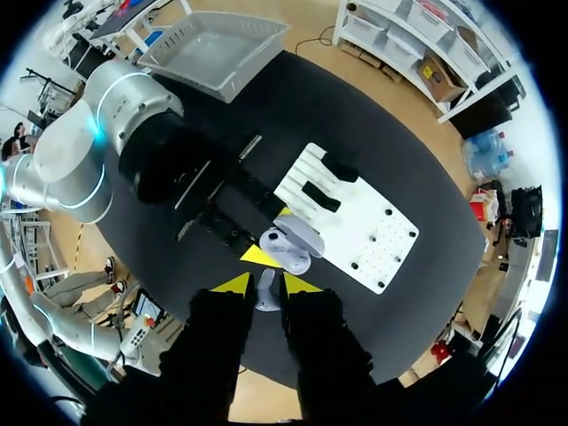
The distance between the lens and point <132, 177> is 96 mm.
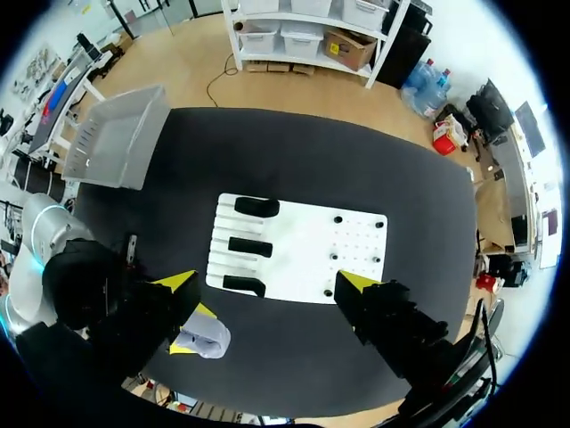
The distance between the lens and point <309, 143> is 333 mm.
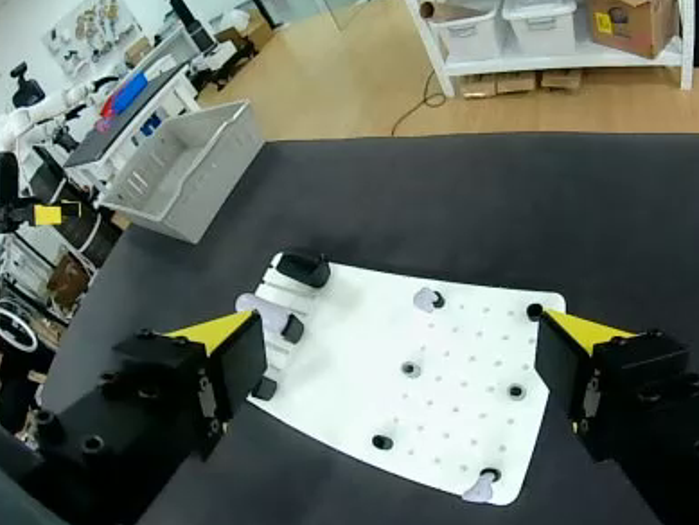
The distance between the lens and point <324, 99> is 2227 mm.
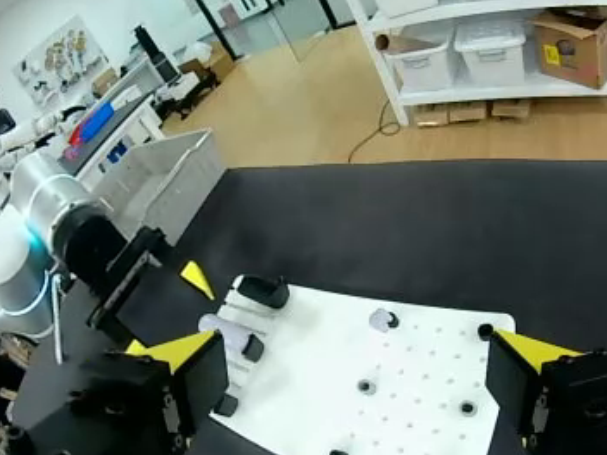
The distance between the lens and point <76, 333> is 563 mm.
